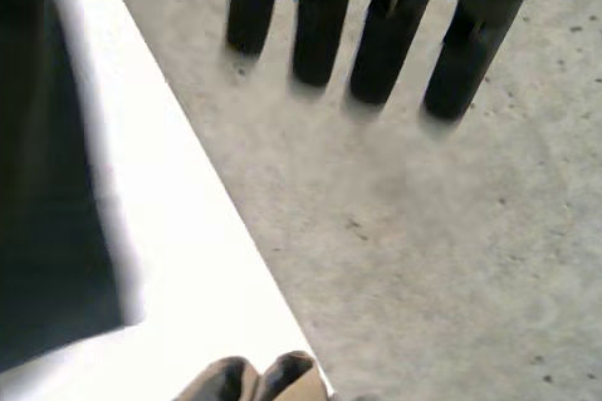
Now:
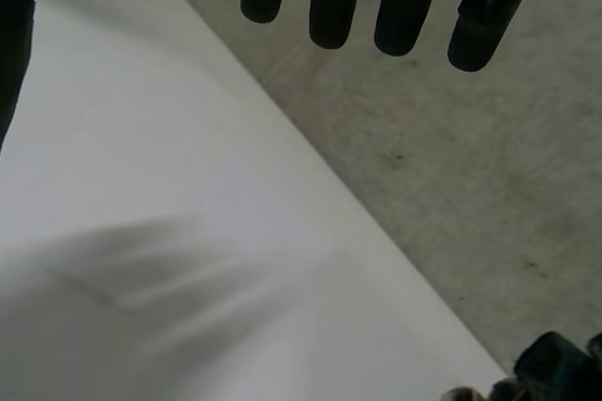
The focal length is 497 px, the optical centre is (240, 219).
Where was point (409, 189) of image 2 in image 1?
[245, 113]
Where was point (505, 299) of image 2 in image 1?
[321, 258]
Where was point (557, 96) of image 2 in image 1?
[423, 39]
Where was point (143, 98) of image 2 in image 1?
out of view
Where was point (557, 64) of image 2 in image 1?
[431, 2]
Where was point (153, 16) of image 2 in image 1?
out of view
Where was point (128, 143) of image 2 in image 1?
out of view
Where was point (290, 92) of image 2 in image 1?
out of view
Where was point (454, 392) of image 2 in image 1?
[221, 364]
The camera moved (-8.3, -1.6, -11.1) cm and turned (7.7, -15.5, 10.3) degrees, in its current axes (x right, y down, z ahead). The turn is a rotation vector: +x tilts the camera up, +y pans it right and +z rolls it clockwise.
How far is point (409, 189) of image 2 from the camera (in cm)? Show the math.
Same point in image 1: (245, 113)
Lens distortion: small
Without the rotation = (245, 113) rotated by (-7.7, 15.5, -10.3) degrees = (367, 167)
Disparity in x = 367 - 409 = -42 px
Pixels from centre = 367 - 240 = 127 px
Depth = (focal length * move right - pixels from centre * move ahead) / disparity = (497 * (-8.3) - 127 * (-11.1)) / (-42) = (-4125.1 - (-1409.7)) / (-42) = -2715.4 / (-42) = 64.7 cm
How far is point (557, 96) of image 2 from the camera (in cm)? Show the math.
Same point in image 1: (423, 39)
Lens distortion: small
Without the rotation = (423, 39) rotated by (-7.7, 15.5, -10.3) degrees = (548, 47)
Disparity in y = 47 - 96 = -49 px
Pixels from centre = 47 - 219 = -172 px
Depth = (focal length * move down - pixels from centre * move ahead) / disparity = (497 * (-1.6) - (-172) * (-11.1)) / (-49) = (-795.2 - 1909.2) / (-49) = -2704.4 / (-49) = 55.2 cm
